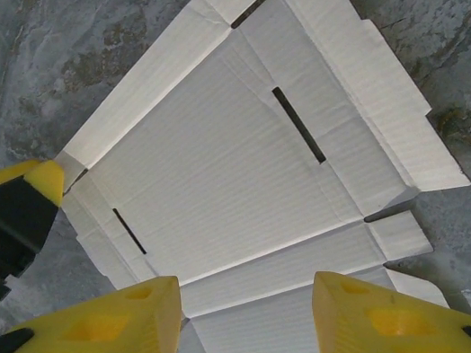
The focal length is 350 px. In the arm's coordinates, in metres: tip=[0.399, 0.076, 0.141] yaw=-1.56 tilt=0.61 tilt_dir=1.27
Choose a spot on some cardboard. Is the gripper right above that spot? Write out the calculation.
Cardboard: pixel (230, 169)
Spot straight below the gripper: (369, 170)
Error right in the picture ≈ -0.093 m
Error up in the picture ≈ -0.013 m
Picture right, in the arm's axes = (cos(yaw), sin(yaw)) = (cos(-1.56), sin(-1.56)) = (0.011, -1.000)
Picture up, in the arm's axes = (-sin(yaw), cos(yaw)) = (1.000, 0.011)
Move = error right × picture right + error up × picture up = -0.093 × (0.011, -1.000) + (-0.013) × (1.000, 0.011) = (-0.014, 0.093) m
New position = tip + move = (0.399, 0.076) + (-0.014, 0.093) = (0.385, 0.169) m
Distance to move = √((-0.014)² + 0.093²) = 0.094 m
Lined up (within 0.02 m)? 0.094 ≥ 0.02, so no
